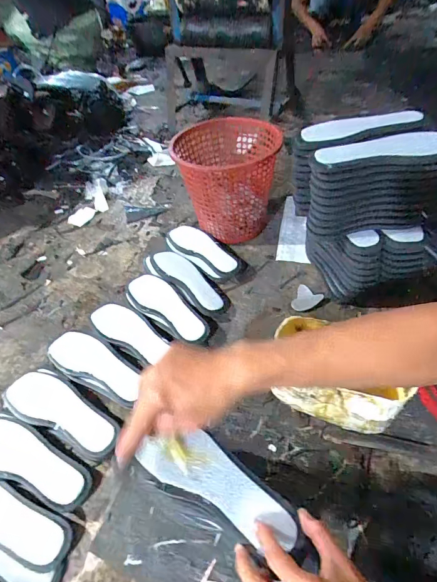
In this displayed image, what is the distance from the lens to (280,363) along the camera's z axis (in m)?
0.34

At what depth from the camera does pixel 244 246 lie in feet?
2.99

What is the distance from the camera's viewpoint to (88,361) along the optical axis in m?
0.67

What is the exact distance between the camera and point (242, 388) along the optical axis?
1.122 feet

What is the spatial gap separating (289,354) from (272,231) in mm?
609

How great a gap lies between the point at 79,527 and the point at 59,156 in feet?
3.90

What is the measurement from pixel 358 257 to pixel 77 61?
7.929ft

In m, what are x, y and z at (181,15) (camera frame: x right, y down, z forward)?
(-0.150, -1.130, 1.424)

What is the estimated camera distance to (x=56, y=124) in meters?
1.28

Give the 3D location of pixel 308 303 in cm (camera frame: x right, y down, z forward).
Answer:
(19.4, 2.6, 74.9)

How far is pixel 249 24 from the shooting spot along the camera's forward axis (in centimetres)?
122.1

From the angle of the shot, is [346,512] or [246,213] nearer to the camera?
[346,512]

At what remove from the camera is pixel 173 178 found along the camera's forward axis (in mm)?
1187

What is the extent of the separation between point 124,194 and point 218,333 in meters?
0.67

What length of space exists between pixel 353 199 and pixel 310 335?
1.171 ft

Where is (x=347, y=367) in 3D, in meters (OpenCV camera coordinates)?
(0.124, 0.074, 0.334)

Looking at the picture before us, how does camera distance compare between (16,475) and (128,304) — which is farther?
(128,304)

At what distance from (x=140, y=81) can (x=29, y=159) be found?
118.5 cm

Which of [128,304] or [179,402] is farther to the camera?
[128,304]

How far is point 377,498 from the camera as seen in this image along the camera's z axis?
493mm

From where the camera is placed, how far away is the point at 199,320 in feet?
2.36

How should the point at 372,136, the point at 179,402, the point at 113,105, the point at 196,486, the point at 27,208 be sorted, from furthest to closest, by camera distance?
1. the point at 113,105
2. the point at 27,208
3. the point at 372,136
4. the point at 196,486
5. the point at 179,402

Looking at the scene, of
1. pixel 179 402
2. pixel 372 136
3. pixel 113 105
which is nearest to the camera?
pixel 179 402
